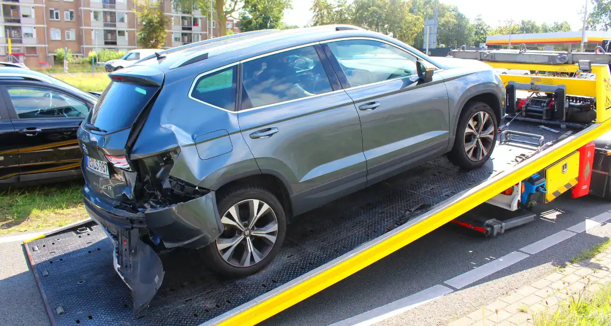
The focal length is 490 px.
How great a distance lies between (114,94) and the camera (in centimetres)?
366

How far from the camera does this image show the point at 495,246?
520cm

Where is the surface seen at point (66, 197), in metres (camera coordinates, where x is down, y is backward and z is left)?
(0.47, -6.51, 3.19)

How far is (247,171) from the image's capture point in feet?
11.3

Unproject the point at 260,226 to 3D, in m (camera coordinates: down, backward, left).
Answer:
(0.48, -3.70, 0.34)

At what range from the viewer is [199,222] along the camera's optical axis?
3.22 metres

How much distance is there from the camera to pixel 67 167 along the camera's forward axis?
6512 mm

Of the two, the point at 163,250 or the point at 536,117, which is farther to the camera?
the point at 536,117

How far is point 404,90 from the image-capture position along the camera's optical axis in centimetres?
448

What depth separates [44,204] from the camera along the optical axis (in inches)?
247

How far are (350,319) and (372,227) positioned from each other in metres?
0.86

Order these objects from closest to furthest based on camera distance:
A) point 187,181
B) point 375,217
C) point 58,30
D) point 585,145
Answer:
1. point 187,181
2. point 375,217
3. point 585,145
4. point 58,30

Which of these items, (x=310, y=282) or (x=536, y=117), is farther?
(x=536, y=117)

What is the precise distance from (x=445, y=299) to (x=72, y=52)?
74739mm

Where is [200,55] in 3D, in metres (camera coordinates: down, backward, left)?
(-0.80, -3.62, 0.78)

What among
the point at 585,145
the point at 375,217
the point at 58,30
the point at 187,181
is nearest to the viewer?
the point at 187,181

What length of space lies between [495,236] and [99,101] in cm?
425

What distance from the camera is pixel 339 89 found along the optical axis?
4074mm

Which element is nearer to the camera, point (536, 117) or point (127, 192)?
point (127, 192)

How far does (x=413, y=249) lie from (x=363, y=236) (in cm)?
112

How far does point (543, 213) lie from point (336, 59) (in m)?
3.74

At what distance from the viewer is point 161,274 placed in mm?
3301

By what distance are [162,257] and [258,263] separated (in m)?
0.93
